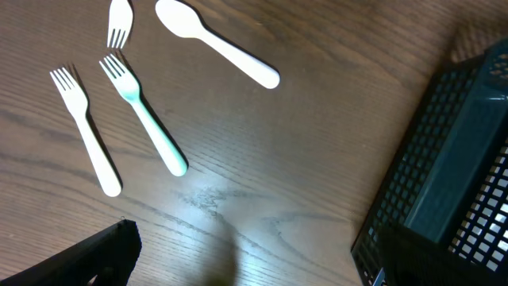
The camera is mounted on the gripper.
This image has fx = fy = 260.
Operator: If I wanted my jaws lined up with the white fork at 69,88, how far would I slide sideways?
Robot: 22.2 cm left
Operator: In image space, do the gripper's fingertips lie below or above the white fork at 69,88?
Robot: below
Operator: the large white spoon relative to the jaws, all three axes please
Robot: 8.7 cm left; 7.3 cm up; 25.4 cm forward
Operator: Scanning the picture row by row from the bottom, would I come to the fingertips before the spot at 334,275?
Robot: no
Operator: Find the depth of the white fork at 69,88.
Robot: 30.5 cm
